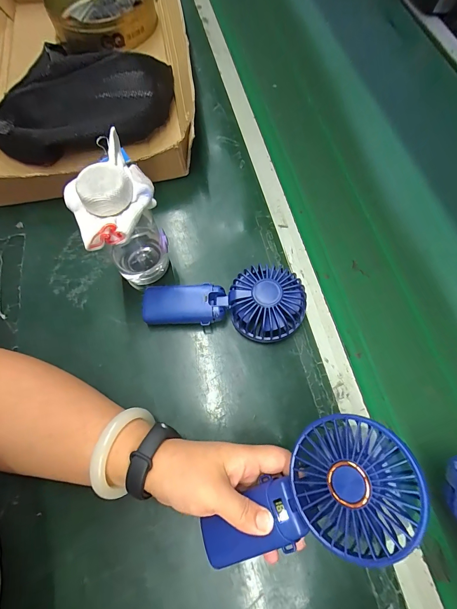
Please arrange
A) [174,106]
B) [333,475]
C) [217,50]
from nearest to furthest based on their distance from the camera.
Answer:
[333,475]
[174,106]
[217,50]

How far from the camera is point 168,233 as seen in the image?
0.398 m

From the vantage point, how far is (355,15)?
627 mm

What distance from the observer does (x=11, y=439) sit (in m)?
0.247

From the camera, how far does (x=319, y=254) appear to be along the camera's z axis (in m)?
0.409

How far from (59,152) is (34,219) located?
98mm

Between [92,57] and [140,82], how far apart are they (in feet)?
0.227

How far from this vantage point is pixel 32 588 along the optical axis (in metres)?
0.267

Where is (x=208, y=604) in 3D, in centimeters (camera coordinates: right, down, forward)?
(-1.8, 26.6, 26.4)

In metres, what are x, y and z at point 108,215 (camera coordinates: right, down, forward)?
(-0.105, -0.077, 0.260)

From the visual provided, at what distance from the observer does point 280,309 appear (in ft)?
1.057

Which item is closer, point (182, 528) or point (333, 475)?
point (333, 475)

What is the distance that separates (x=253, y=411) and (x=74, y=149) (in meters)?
0.414

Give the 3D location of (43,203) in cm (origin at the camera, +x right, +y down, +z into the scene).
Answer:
(-25.8, -14.1, 41.6)

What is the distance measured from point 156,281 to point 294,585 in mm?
336

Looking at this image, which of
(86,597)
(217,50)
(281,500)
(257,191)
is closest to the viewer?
(281,500)

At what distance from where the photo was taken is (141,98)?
16.88 inches

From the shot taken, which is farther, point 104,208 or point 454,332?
point 454,332

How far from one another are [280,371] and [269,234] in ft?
0.591

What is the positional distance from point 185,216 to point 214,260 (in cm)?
7.8

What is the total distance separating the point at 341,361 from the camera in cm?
34.8

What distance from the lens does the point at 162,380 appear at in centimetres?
33.9
